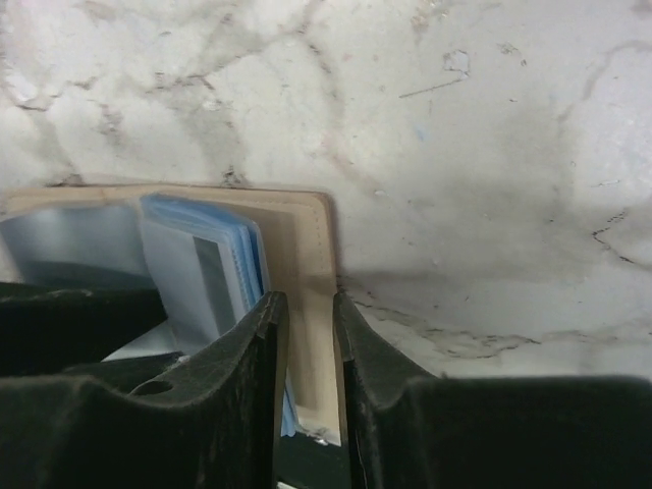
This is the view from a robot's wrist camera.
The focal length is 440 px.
The range from the camera to the surface at <369, 160> is 13.7 cm.
The camera is separated from the surface at <540, 254> by 12.8 cm.
The surface at <167, 254> is at a depth of 17.4 cm.
From the lens, the surface at <507, 270> is about 13.4 cm away.
The distance from the camera to the surface at <110, 301> comes out to 17.7 cm.
As far as I can tell, the surface at <80, 163> is 19.4 cm from the camera.
Relative to the camera, the surface at <636, 339> sits at a depth of 12.7 cm.
